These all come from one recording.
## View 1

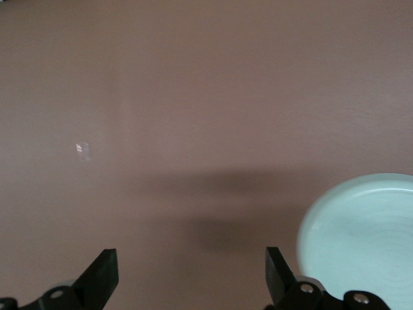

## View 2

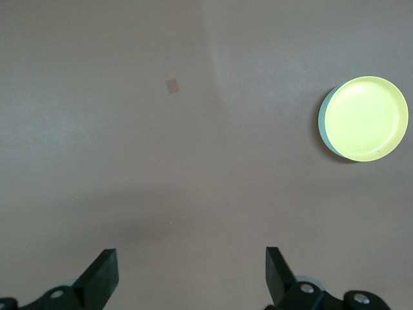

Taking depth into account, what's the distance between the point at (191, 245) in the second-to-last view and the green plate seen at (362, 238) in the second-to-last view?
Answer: approximately 0.207 m
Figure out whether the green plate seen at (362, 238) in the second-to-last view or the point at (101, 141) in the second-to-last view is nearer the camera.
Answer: the green plate seen at (362, 238) in the second-to-last view
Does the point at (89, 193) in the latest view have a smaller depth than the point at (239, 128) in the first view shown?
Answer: no
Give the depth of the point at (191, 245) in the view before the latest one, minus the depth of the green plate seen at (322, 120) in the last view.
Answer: -0.214 m
